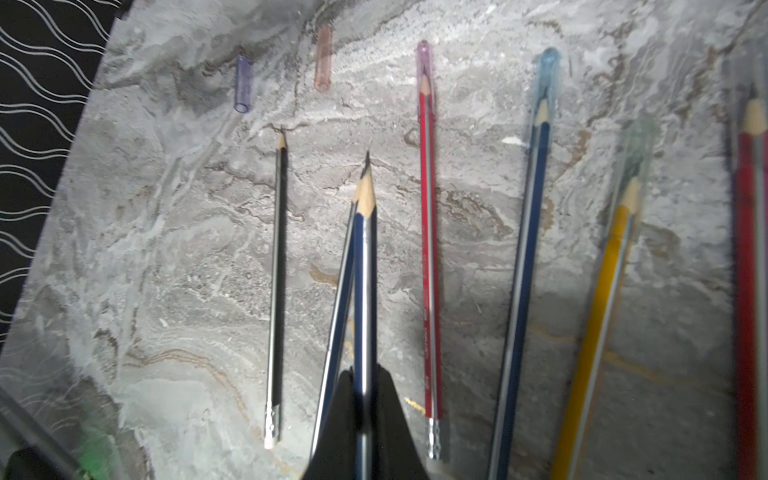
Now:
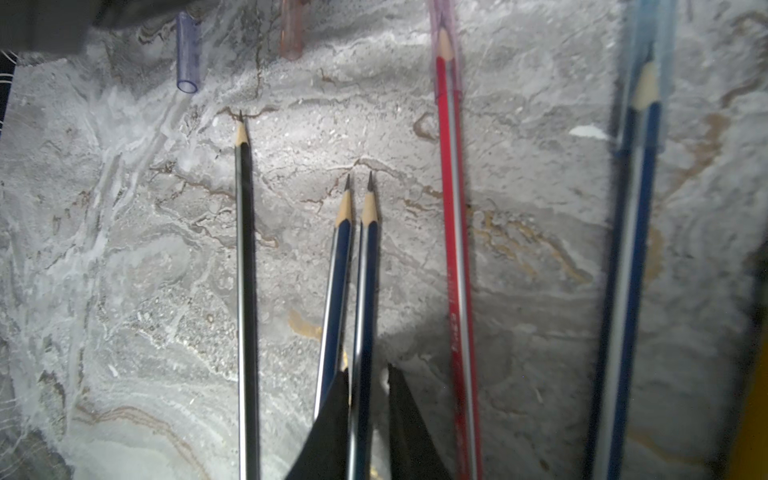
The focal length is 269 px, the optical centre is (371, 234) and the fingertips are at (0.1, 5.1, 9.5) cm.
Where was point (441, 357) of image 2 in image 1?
[417, 288]
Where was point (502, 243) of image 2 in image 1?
[458, 212]
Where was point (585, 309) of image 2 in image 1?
[508, 250]
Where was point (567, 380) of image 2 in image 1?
[496, 296]
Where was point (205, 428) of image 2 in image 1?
[239, 358]
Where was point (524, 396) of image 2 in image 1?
[470, 309]
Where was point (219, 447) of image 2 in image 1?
[250, 370]
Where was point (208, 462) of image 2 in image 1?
[240, 383]
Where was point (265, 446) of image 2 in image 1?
[287, 365]
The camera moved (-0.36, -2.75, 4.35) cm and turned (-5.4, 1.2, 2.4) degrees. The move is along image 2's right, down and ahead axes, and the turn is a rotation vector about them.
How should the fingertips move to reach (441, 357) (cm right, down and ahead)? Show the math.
Match in image 1: (417, 288)
Lens distortion: small
Without the rotation = (417, 288) rotated by (5.4, -1.2, -2.4) degrees = (412, 260)
Disparity in y = 260 − 357 = -97 px
Pixels from centre = 260 − 234 = 26 px
Depth = (focal length × move down − pixels from centre × move ahead) ÷ disparity = (269 × (-2.75) − 26 × 4.35) ÷ (-97) = (-739.75 − 113.1) ÷ (-97) = -852.85 ÷ (-97) = 8.8 cm
Right of the camera ≈ 2.3 cm
Down from the camera ≈ 3.7 cm
Offset = (right, down, depth) − fingertips = (2.3, 3.7, 8.8) − (0.1, 5.1, 9.5) = (2.2, -1.4, -0.7) cm
Between the fingers? maybe
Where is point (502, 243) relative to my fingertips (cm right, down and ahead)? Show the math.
Match in image 1: (458, 212)
Lens distortion: small
Without the rotation = (458, 212) rotated by (5.4, -1.2, -2.4) degrees = (451, 183)
Disparity in y = 183 − 243 = -60 px
Pixels from centre = 183 − 234 = -51 px
Depth = (focal length × move down − pixels from centre × move ahead) ÷ disparity = (269 × (-2.75) − (-51) × 4.35) ÷ (-60) = (-739.75 − (-221.85)) ÷ (-60) = -517.9 ÷ (-60) = 8.6 cm
Right of the camera = (x − centre x) × depth ÷ focal length = (502 − 371) × 8.6 ÷ 269 = 4.2 cm
Down from the camera = (y − centre y) × depth ÷ focal length = (243 − 234) × 8.6 ÷ 269 = 0.3 cm
Offset = (right, down, depth) − fingertips = (4.2, 0.3, 8.6) − (0.1, 5.1, 9.5) = (4.1, -4.8, -0.9) cm
Between the fingers? no
